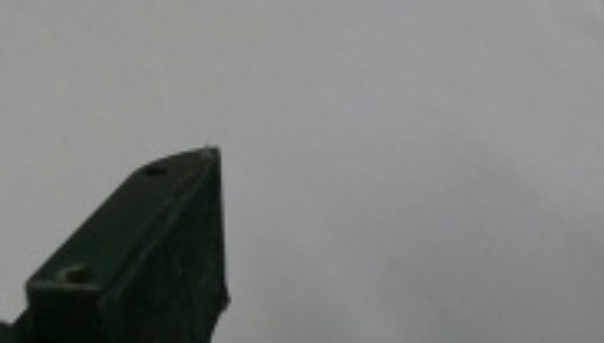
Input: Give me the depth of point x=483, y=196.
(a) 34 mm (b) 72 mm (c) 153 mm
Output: c
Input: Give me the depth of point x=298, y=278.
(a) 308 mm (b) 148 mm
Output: b
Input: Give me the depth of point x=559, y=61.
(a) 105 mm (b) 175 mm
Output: b
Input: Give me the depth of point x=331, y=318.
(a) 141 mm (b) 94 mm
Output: a
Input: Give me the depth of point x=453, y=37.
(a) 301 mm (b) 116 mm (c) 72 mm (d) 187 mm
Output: d
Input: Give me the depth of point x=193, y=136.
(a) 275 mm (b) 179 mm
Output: b
